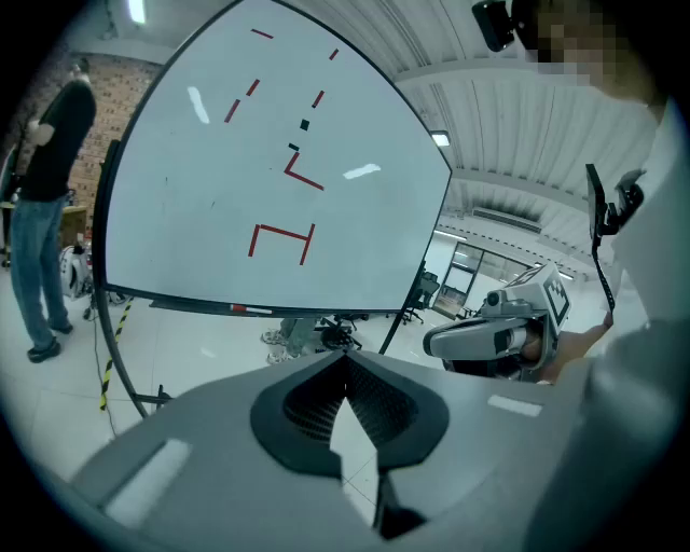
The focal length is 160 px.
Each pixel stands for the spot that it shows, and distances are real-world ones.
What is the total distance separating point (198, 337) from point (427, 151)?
2.135 meters

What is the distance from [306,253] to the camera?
463 millimetres

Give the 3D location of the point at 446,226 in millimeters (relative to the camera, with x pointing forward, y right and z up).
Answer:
(4560, 3222, 1492)

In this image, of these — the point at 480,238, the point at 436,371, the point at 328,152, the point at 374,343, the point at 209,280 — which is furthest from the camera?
the point at 480,238

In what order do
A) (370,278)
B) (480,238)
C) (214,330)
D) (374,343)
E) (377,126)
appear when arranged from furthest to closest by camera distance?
(480,238)
(374,343)
(214,330)
(370,278)
(377,126)

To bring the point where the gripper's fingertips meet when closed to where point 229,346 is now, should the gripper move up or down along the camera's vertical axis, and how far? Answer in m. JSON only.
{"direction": "down", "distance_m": 0.612}

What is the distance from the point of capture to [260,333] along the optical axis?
5.113 feet

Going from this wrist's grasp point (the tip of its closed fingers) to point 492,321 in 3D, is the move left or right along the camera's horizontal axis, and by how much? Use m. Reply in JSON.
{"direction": "right", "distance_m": 0.161}

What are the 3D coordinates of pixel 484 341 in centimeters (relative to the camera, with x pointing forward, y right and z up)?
(11.3, 12.4, -6.0)

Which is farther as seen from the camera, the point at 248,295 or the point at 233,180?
the point at 248,295

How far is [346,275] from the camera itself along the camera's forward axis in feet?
1.907

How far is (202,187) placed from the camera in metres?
0.258

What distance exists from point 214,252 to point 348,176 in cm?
42.2

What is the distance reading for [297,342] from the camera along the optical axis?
1.279m

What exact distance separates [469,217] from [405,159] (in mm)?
3604

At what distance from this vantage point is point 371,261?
62.8cm

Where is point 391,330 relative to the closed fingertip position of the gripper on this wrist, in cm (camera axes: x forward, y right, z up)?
(85.9, 28.6, -30.1)

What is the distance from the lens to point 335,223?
48.3 centimetres

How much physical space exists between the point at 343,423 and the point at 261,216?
108.8cm

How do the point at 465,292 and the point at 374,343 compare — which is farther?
the point at 465,292

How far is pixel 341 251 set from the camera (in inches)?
20.91

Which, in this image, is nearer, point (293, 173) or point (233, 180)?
point (233, 180)

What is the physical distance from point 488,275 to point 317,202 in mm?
5734

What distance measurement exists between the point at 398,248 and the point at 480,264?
5.269m

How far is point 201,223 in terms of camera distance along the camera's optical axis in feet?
0.929

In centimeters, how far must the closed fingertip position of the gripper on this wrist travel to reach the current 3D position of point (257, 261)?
37.4

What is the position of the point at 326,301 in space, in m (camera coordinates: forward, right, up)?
(0.568, -0.067, -0.097)
